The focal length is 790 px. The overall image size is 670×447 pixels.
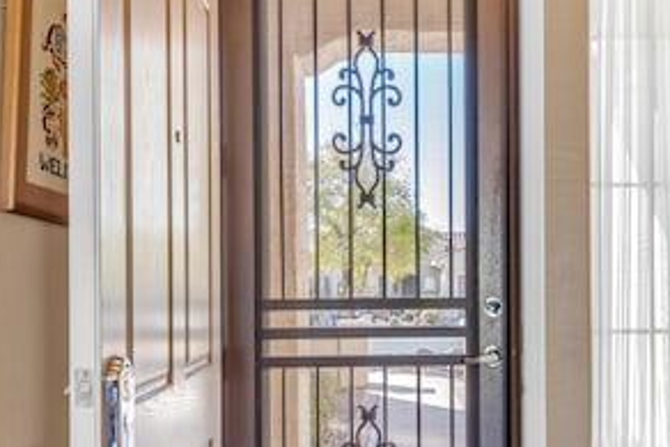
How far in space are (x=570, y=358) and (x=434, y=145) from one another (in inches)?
29.9

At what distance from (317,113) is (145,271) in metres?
1.13

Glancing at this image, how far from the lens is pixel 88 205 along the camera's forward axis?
3.66ft

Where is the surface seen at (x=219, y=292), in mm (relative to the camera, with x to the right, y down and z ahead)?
(-312, 194, 2214)

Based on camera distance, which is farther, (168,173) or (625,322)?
(625,322)

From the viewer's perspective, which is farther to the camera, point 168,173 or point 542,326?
point 542,326

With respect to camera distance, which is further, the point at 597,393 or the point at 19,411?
the point at 597,393

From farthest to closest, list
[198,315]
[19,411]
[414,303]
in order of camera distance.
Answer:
[414,303]
[198,315]
[19,411]

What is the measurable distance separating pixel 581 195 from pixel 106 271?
57.0 inches

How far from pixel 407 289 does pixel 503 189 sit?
425 millimetres

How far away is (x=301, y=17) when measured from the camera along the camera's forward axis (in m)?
2.47

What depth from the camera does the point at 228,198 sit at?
95.7 inches

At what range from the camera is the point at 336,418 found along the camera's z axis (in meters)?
2.36

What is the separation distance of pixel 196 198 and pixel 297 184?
0.57 metres

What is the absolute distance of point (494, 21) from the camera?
7.93 feet

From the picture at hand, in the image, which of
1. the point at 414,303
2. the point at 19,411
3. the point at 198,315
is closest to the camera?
the point at 19,411

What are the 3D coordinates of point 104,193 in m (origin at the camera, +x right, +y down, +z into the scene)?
(-0.32, -0.04, 1.17)

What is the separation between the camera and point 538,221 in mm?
2185

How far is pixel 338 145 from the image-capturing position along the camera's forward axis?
95.3 inches

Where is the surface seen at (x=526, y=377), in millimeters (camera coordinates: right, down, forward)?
(549, 439, 2177)

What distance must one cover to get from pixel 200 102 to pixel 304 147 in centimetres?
51

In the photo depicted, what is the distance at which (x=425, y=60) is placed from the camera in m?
2.43

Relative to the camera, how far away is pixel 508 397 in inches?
91.4
